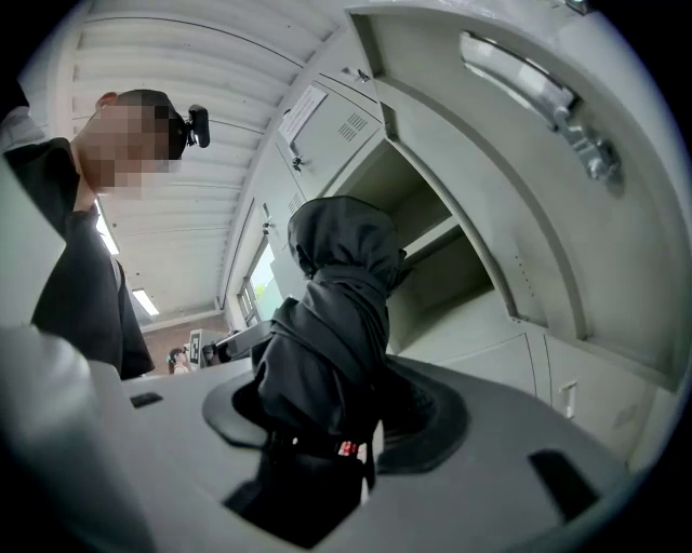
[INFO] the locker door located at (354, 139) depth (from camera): 0.338 m
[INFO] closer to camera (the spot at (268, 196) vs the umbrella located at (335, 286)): The umbrella located at (335, 286)
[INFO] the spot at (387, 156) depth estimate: 0.341 m
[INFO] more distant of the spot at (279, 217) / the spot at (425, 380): The spot at (279, 217)
